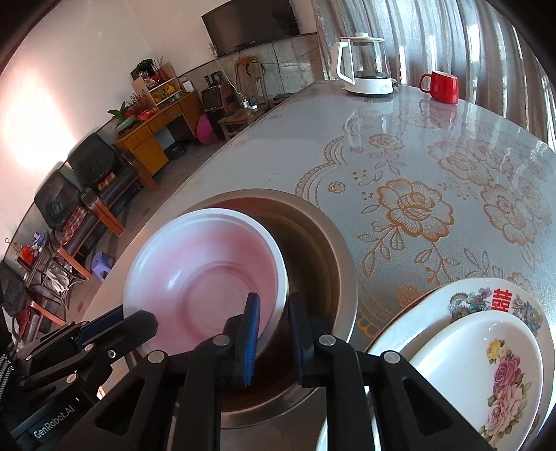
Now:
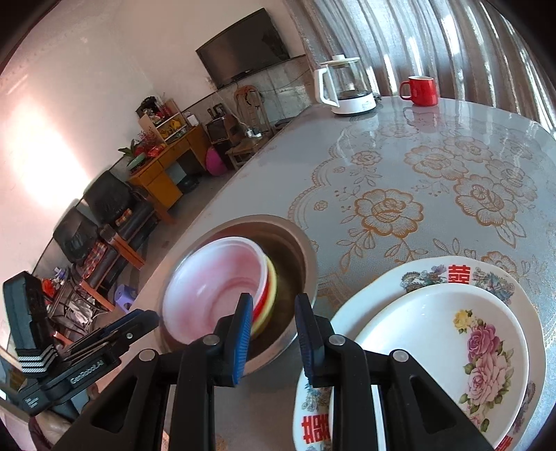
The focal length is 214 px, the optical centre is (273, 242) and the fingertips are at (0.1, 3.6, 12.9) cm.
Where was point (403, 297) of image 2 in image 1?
[452, 324]
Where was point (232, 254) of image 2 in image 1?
[221, 231]
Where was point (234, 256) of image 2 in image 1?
[222, 234]
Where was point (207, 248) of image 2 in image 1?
[190, 219]
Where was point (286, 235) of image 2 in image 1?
[302, 222]
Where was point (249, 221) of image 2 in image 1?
[254, 196]
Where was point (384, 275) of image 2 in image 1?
[433, 295]
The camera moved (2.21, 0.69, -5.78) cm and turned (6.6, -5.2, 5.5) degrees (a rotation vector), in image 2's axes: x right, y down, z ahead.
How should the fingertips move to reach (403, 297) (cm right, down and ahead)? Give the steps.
Match in image 1: (452, 324)
Lens distortion: too large to triangulate
Estimated depth ≈ 12.5 cm
Right of the camera ≈ 9.0 cm
Down from the camera ≈ 3.8 cm
From the fingertips = (right, down, depth) - fingertips = (9.0, 3.8, 12.5) - (0.1, 3.6, 12.9) = (8.9, 0.2, -0.4) cm
Between the fingers? no
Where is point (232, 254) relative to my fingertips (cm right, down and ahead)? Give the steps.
Match in image 1: (221, 231)
Lens distortion: small
With the camera's turn undone = (221, 231) rotated by (-6.6, 5.2, -5.5) degrees = (241, 260)
Disparity in x = 241 - 232 = 9 px, too small to triangulate
Estimated depth ≈ 21.1 cm
Right of the camera = (x - centre x) * depth / focal length = (232 - 273) * 21.1 / 214 = -4.0 cm
Down from the camera = (y - centre y) * depth / focal length = (254 - 242) * 21.1 / 214 = 1.2 cm
From the fingertips = (right, down, depth) - fingertips = (-4.0, 1.2, 21.1) - (0.1, 3.6, 12.9) = (-4.1, -2.4, 8.2) cm
Between the fingers? no
